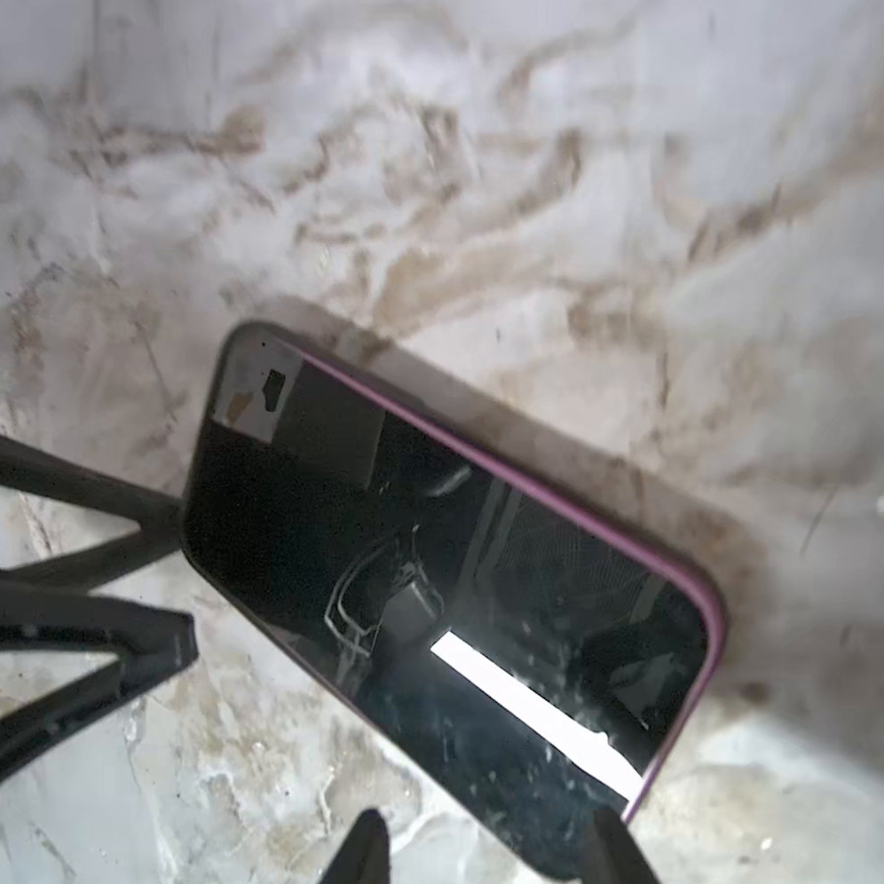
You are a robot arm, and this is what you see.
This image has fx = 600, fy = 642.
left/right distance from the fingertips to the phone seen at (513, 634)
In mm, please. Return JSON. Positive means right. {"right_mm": 7}
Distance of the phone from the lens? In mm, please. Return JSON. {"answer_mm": 138}
